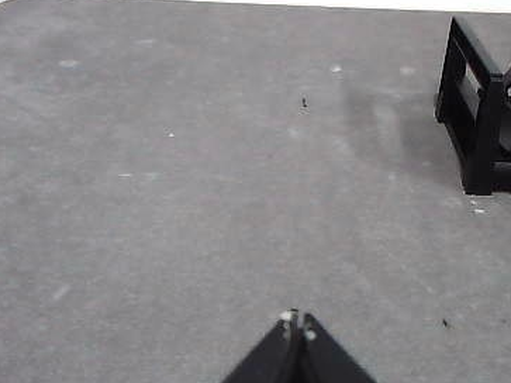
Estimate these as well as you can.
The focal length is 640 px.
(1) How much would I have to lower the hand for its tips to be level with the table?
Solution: 12.7 cm
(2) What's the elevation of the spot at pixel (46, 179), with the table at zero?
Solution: 0.0 cm
